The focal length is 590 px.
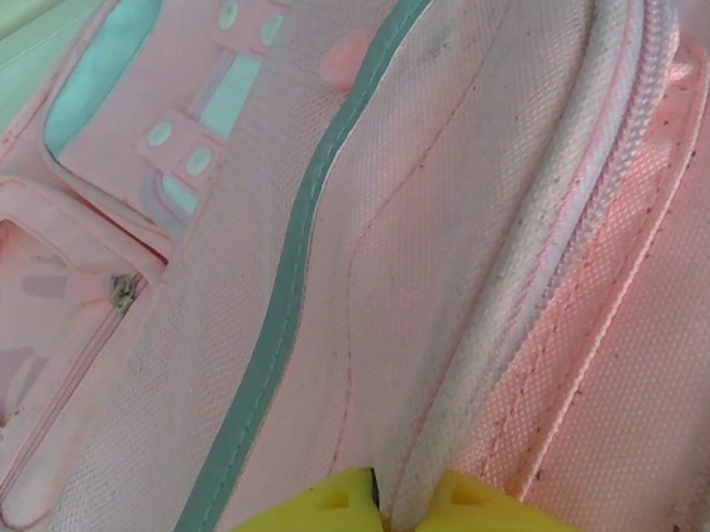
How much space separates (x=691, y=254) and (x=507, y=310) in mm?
37

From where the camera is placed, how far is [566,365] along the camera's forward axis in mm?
88

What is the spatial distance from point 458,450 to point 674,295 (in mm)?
43

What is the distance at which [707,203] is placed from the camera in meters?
0.093

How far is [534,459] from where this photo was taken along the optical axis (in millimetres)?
86

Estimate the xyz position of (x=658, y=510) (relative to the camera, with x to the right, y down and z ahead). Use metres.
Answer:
(0.043, 0.035, 0.080)

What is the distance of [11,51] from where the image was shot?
415 mm

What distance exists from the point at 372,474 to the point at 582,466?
0.103ft

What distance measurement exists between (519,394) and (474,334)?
15mm

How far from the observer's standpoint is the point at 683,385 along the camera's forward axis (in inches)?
3.32

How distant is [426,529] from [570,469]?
0.029m

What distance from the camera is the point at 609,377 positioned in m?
0.088

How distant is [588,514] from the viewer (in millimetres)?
83

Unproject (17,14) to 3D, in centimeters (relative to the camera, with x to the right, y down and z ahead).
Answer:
(-23.1, -17.2, 42.1)

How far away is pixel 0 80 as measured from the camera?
41.0 centimetres

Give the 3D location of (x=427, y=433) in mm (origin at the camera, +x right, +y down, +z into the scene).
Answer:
(10, 22, 77)

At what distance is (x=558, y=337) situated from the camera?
87 millimetres
